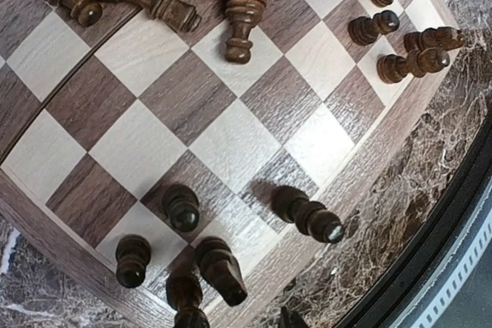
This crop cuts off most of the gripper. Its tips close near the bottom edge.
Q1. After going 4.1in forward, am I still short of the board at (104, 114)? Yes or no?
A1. No

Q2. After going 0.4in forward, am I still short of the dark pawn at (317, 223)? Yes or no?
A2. Yes

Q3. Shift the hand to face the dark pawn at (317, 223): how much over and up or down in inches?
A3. Right: 1in, up: 1in

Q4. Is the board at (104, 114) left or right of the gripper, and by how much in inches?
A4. Left: 2in

